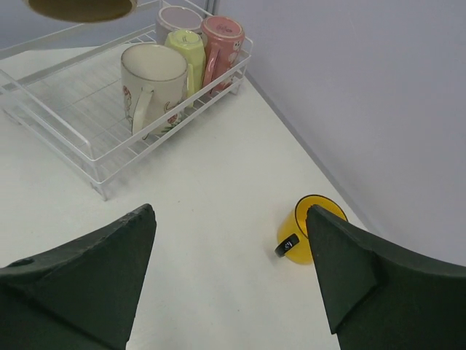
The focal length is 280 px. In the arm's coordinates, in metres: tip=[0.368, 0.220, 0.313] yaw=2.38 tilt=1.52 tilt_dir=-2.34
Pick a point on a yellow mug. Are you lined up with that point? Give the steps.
Yellow mug: pixel (292, 233)
Where the gripper would land, going straight down: (183, 316)
Offset right in the picture ≈ 0.144 m
Offset up in the picture ≈ 0.110 m
Picture right, in the arm's axes = (cos(yaw), sin(yaw)) = (cos(2.38), sin(2.38)) = (-0.724, 0.690)
Picture up, in the arm's axes = (-sin(yaw), cos(yaw)) = (-0.690, -0.724)
Move = offset right * picture right + offset up * picture up = 0.144 * (-0.724, 0.690) + 0.110 * (-0.690, -0.724) = (-0.180, 0.020) m
Target = tip + move = (0.368, 0.220) + (-0.180, 0.020) = (0.188, 0.240) m
Length of the move = sqrt((-0.180)^2 + 0.020^2) = 0.181 m
Lined up (within 0.02 m)? 0.181 >= 0.02, so no
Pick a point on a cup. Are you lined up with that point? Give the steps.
Cup: pixel (154, 69)
Where the gripper would land, going straight down: (183, 316)
Offset right in the picture ≈ -0.090 m
Offset up in the picture ≈ 0.306 m
Picture right, in the arm's axes = (cos(yaw), sin(yaw)) = (cos(2.38), sin(2.38)) = (-0.724, 0.690)
Picture up, in the arm's axes = (-sin(yaw), cos(yaw)) = (-0.690, -0.724)
Move = offset right * picture right + offset up * picture up = -0.090 * (-0.724, 0.690) + 0.306 * (-0.690, -0.724) = (-0.146, -0.284) m
Target = tip + move = (0.368, 0.220) + (-0.146, -0.284) = (0.222, -0.064) m
Length of the move = sqrt((-0.146)^2 + (-0.284)^2) = 0.319 m
Lined up (within 0.02 m)? 0.319 >= 0.02, so no
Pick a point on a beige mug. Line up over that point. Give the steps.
Beige mug: pixel (83, 11)
Where the gripper would land, going straight down: (183, 316)
Offset right in the picture ≈ -0.139 m
Offset up in the picture ≈ 0.203 m
Picture right, in the arm's axes = (cos(yaw), sin(yaw)) = (cos(2.38), sin(2.38)) = (-0.724, 0.690)
Picture up, in the arm's axes = (-sin(yaw), cos(yaw)) = (-0.690, -0.724)
Move = offset right * picture right + offset up * picture up = -0.139 * (-0.724, 0.690) + 0.203 * (-0.690, -0.724) = (-0.039, -0.243) m
Target = tip + move = (0.368, 0.220) + (-0.039, -0.243) = (0.329, -0.023) m
Length of the move = sqrt((-0.039)^2 + (-0.243)^2) = 0.246 m
Lined up already (within 0.02 m)? 0.246 >= 0.02, so no
